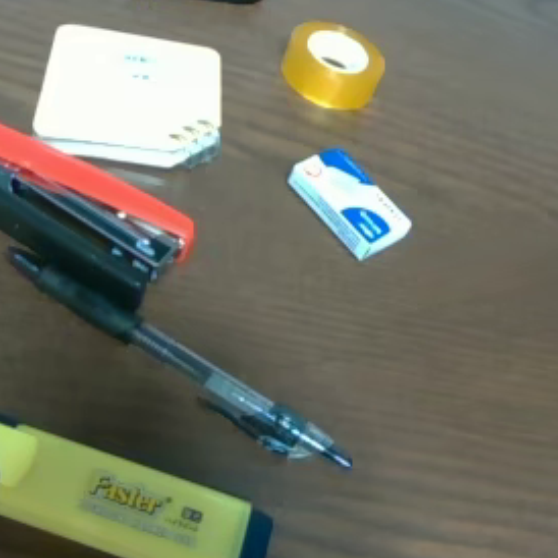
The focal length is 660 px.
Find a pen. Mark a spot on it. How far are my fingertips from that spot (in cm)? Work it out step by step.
Where the fingertips would meet: pixel (285, 448), depth: about 9.5 cm
Pen: pixel (267, 418), depth: about 22.7 cm
Ahead = object depth - fingertip depth = 22.7 - 9.5 = 13.2 cm
Right of the fingertips: about -0.8 cm
Down from the fingertips: about 3.6 cm
Straight-line distance = sqrt(ahead^2 + right^2 + down^2) = sqrt(13.2^2 + (-0.8)^2 + 3.6^2) = 13.7 cm
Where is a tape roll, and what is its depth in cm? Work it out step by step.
Location: (335, 64)
Edges: (288, 48), (375, 83)
Apparent size = sqrt((375 - 288)^2 + (83 - 48)^2) = 94 px
Actual size: about 5.1 cm
Distance = focal length * actual size / apparent size = 660 * 5.1 / 94 = 35.8 cm
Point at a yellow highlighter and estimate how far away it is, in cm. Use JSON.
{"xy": [98, 499], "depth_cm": 19.0}
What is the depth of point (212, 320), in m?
0.26
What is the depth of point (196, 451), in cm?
22.1
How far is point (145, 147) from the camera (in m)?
0.28
